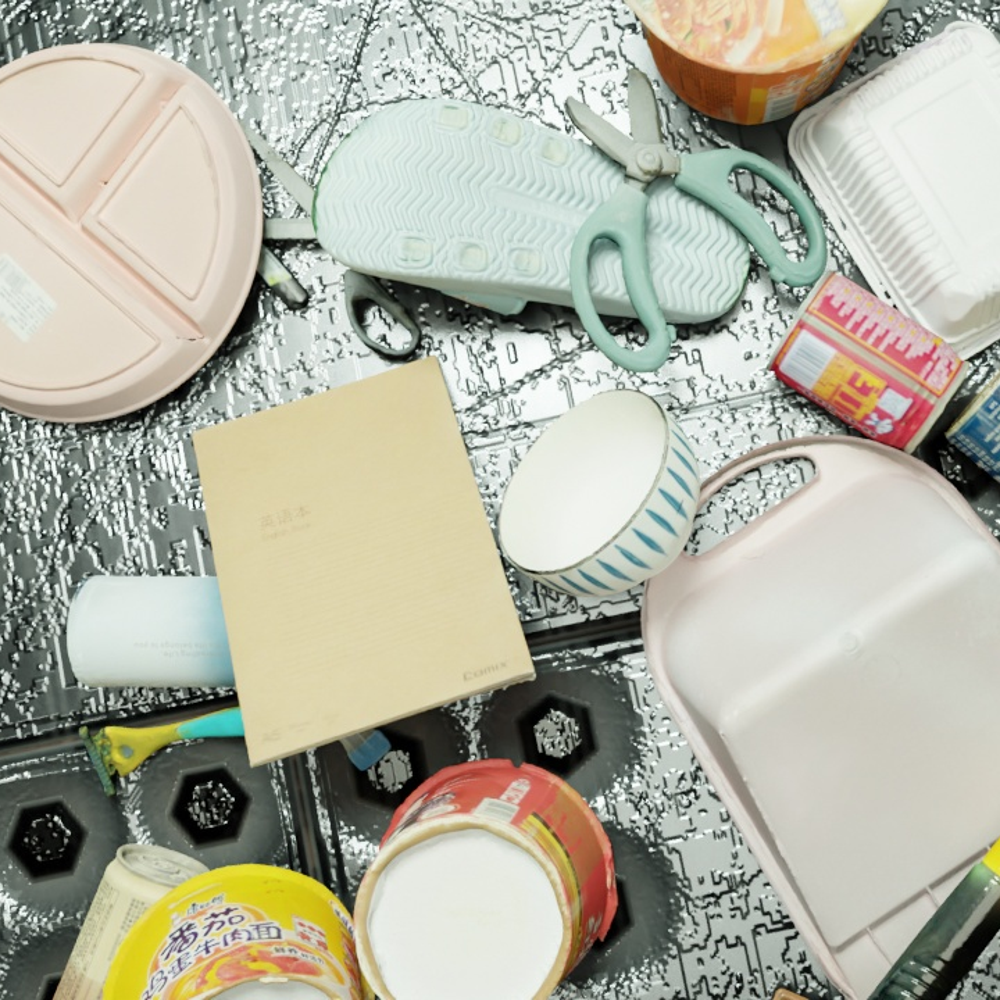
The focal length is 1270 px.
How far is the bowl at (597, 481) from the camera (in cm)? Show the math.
Edges: (606, 391), (605, 598)
Actual size across the view ≈ 11.3 cm
Apparent size = √((606 − 605)² + (598 − 391)²) = 207 px
Depth = focal length × actual size ÷ apparent size = 1270 × 11.3 ÷ 207 = 69.3 cm
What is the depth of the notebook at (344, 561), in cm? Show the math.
Edges: (287, 402), (388, 724)
Actual size across the view ≈ 18.3 cm
Apparent size = √((388 − 287)² + (724 − 402)²) = 337 px
Depth = focal length × actual size ÷ apparent size = 1270 × 18.3 ÷ 337 = 69.0 cm
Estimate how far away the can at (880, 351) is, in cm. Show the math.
Edges: (797, 317), (943, 413)
Actual size across the view ≈ 9.6 cm
Apparent size = √((943 − 797)² + (413 − 317)²) = 175 px
Depth = focal length × actual size ÷ apparent size = 1270 × 9.6 ÷ 175 = 69.7 cm
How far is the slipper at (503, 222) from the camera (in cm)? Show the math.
Edges: (327, 162), (743, 286)
Actual size across the view ≈ 24.6 cm
Apparent size = √((743 − 327)² + (286 − 162)²) = 434 px
Depth = focal length × actual size ÷ apparent size = 1270 × 24.6 ÷ 434 = 72.0 cm
